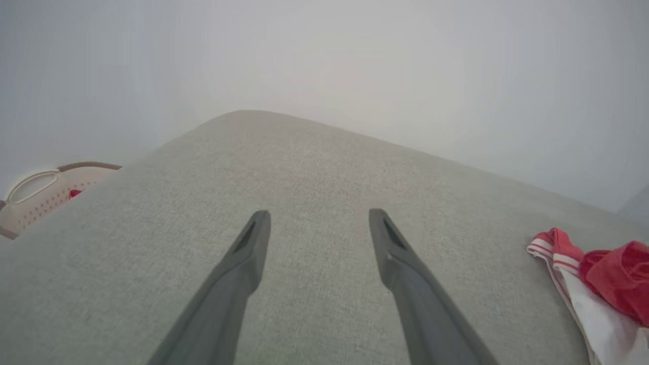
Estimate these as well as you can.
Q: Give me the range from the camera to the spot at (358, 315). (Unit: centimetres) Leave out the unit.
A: 19.0
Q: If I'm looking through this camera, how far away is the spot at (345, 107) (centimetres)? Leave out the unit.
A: 61.8
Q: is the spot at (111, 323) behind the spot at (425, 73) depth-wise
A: no
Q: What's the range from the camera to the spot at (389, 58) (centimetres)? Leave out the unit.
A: 54.6
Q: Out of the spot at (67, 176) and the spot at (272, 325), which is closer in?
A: spot at (272, 325)
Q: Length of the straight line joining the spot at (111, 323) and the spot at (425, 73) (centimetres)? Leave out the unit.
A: 64.0
